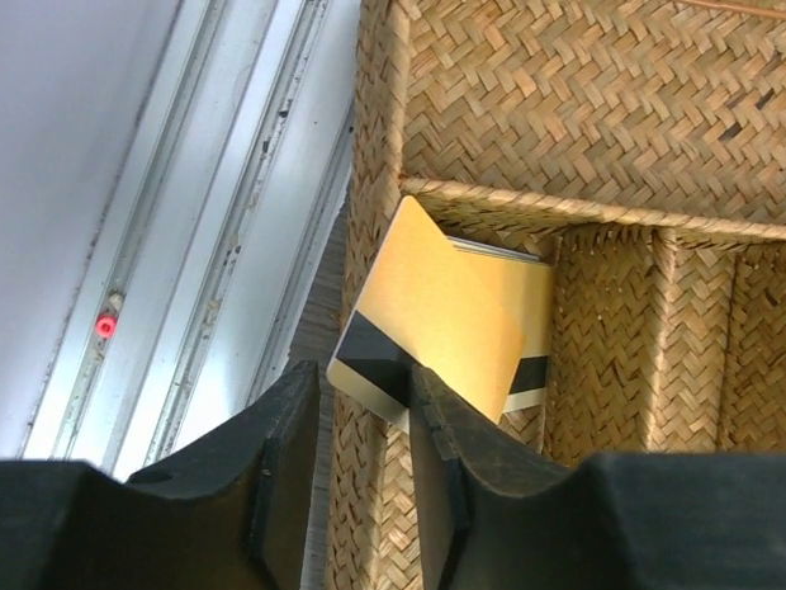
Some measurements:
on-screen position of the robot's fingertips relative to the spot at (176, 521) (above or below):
Above.
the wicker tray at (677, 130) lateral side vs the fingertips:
Right.
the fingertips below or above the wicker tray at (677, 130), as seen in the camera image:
Below.
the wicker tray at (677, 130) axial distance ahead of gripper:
4.2 inches.
